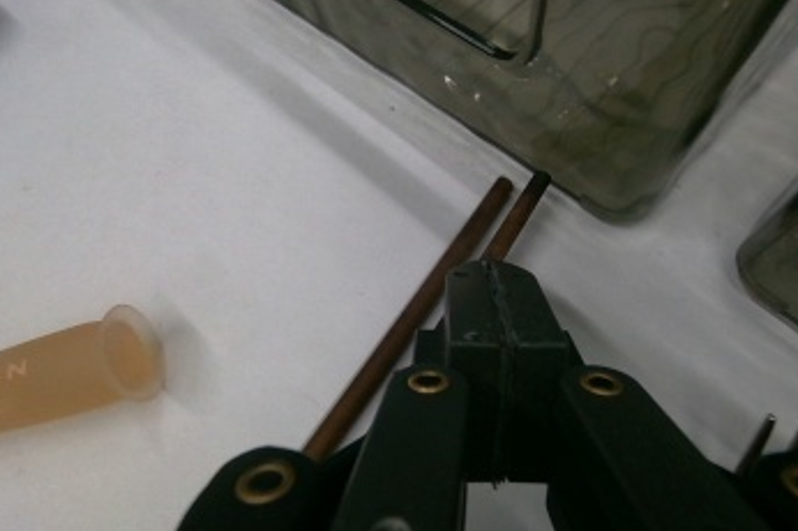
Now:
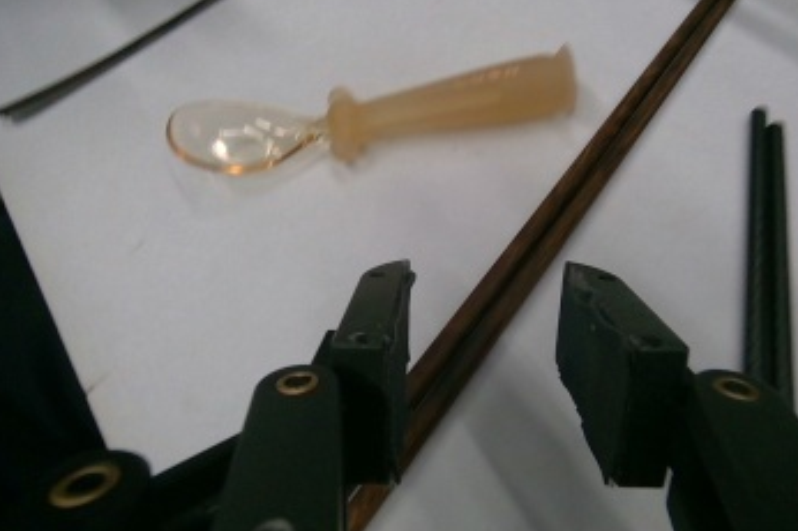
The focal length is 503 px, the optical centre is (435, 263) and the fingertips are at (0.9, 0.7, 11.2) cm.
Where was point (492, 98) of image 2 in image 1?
[7, 404]
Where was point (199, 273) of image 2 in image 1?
out of view
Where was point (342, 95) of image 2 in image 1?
out of view
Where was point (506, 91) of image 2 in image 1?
[18, 395]
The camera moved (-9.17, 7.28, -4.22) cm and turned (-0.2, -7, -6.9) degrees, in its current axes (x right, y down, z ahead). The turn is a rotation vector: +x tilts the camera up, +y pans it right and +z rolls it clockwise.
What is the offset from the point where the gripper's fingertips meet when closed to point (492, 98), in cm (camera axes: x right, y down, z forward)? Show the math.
Match in image 1: (7, 404)
Lens distortion: small
Corrected for the turn = (7, 404) rotated by (0.2, 7, 6.9) degrees = (92, 345)
Disparity in x = 92 - 492 = -400 px
Pixels from centre = 92 - 435 = -343 px
Depth = (focal length * move right - pixels from centre * move ahead) / disparity = (503 * (-9.17) - (-343) * (-4.22)) / (-400) = (-4612.51 - 1447.46) / (-400) = -6059.97 / (-400) = 15.1 cm
Right of the camera = (x - centre x) * depth / focal length = (492 - 435) * 15.1 / 503 = 1.7 cm
Down from the camera = (y - centre y) * depth / focal length = (98 - 263) * 15.1 / 503 = -5.0 cm
From the fingertips = (right, down, depth) - fingertips = (1.7, -5.0, 15.1) - (0.9, 0.7, 11.2) = (0.8, -5.7, 3.9) cm
Between the fingers? no
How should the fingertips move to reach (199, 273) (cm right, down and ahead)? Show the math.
Match in image 1: out of view, so can't triangulate
Depth by eye ~ 15.4 cm
Right of the camera = (x - centre x) * depth / focal length = (199 - 435) * 15.4 / 503 = -7.2 cm
Down from the camera = (y - centre y) * depth / focal length = (273 - 263) * 15.4 / 503 = 0.3 cm
From the fingertips = (right, down, depth) - fingertips = (-7.2, 0.3, 15.4) - (0.9, 0.7, 11.2) = (-8.1, -0.4, 4.2) cm
Between the fingers? no
